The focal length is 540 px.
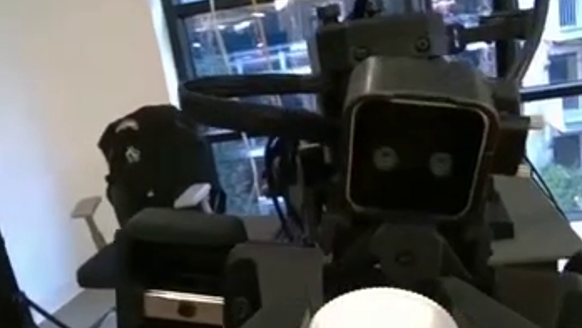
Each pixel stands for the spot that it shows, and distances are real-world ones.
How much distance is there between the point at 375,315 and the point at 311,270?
7.4 centimetres

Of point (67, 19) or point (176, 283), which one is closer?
point (176, 283)

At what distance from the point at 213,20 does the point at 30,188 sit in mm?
1550

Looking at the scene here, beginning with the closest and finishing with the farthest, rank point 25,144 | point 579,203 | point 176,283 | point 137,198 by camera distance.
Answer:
1. point 176,283
2. point 137,198
3. point 25,144
4. point 579,203

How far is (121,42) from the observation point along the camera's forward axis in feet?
11.293

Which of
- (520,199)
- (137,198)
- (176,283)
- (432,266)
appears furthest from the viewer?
(137,198)

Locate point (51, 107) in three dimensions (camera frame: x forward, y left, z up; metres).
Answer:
(3.271, 1.390, 0.319)

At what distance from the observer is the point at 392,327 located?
0.295 ft

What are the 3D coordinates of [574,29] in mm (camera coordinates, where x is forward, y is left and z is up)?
(3226, -1719, 814)

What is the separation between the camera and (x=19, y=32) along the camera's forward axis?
3.124 metres

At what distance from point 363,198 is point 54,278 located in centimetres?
338.8

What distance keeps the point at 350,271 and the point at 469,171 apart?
0.050 m

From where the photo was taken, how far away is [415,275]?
0.515ft

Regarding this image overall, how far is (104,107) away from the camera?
135.15 inches

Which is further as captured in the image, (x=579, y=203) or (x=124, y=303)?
(x=579, y=203)

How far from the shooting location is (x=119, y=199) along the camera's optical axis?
2722 mm

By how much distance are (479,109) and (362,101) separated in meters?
0.036

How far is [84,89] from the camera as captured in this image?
11.041 feet

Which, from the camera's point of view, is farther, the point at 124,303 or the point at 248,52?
the point at 248,52

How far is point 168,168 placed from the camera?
2.660 metres

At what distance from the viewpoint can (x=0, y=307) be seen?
0.558 meters

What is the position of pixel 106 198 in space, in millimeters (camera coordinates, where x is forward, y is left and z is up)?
(2844, 946, -182)

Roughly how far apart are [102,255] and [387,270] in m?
2.596
